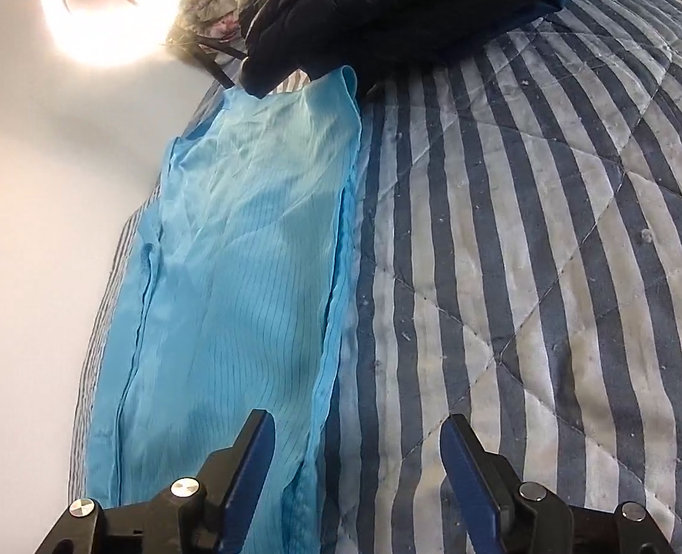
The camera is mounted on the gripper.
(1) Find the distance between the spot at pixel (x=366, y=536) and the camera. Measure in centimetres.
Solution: Maybe 13.2 cm.
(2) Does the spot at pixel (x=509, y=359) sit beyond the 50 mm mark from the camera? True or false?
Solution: True.
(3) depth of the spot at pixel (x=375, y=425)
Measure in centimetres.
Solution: The camera is 15.4 cm from the spot at pixel (x=375, y=425).
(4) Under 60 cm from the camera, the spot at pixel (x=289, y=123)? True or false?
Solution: True.
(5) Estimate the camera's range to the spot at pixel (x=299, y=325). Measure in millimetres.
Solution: It's roughly 204 mm from the lens.
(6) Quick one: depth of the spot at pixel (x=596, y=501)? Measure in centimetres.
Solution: Its depth is about 8.3 cm.
